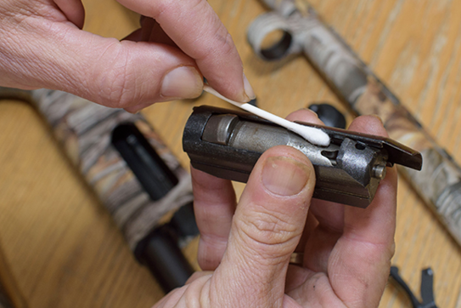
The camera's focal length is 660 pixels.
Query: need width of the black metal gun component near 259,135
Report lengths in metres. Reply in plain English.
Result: The width of the black metal gun component near 259,135 is 0.026 metres.
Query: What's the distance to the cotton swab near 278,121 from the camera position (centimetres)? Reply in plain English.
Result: In camera coordinates, the cotton swab near 278,121 has a depth of 23.9 centimetres.
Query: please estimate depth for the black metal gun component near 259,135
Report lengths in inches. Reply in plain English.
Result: The black metal gun component near 259,135 is at a depth of 9.4 inches.
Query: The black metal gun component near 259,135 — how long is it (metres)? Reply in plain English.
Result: Measured end to end, the black metal gun component near 259,135 is approximately 0.086 metres.
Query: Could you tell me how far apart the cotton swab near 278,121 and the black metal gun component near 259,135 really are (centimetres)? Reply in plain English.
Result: From the cotton swab near 278,121 to the black metal gun component near 259,135 it is 0.9 centimetres.
